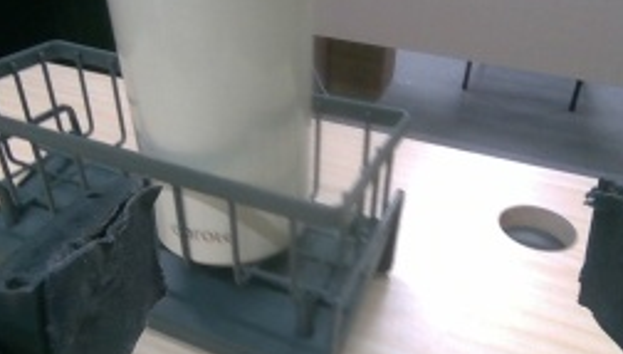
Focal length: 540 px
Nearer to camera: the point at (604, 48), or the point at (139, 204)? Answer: point at (139, 204)
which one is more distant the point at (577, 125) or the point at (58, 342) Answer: point at (577, 125)
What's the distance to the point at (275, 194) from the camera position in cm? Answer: 19.9
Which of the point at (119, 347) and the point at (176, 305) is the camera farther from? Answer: point at (176, 305)
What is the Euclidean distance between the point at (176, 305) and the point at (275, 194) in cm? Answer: 10.6
